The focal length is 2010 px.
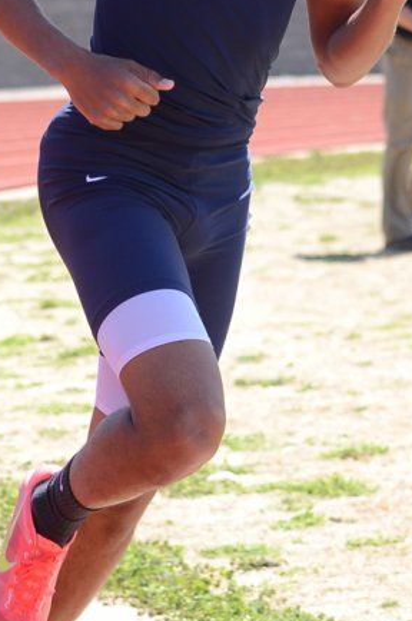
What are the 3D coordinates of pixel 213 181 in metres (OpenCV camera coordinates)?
(0.02, -0.29, 4.45)

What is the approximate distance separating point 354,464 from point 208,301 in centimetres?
296

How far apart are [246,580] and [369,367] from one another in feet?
10.8

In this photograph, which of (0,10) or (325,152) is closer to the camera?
(0,10)

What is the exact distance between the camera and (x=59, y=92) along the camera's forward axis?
25565mm

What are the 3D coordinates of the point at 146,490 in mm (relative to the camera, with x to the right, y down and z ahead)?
(-123, 372, 4171)

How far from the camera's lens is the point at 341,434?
7.92m

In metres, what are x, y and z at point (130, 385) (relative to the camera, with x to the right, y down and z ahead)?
(-0.15, 0.15, 4.03)

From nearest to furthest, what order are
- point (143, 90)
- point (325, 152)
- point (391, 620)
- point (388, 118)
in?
point (143, 90)
point (391, 620)
point (388, 118)
point (325, 152)

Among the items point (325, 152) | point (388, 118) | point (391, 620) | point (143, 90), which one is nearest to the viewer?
point (143, 90)

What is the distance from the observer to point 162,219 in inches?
170

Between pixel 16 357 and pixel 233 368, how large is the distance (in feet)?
3.53

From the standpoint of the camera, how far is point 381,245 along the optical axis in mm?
13140

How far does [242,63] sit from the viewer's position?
4399 mm

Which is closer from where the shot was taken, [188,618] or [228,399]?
[188,618]

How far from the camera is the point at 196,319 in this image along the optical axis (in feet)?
13.6

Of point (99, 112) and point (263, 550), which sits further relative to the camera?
point (263, 550)

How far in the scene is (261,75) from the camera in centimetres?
448

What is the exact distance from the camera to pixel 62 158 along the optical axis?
443cm

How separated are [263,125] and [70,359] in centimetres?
1225

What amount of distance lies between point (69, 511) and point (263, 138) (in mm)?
16023

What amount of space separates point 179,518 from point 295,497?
46 cm

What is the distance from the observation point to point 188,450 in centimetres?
397
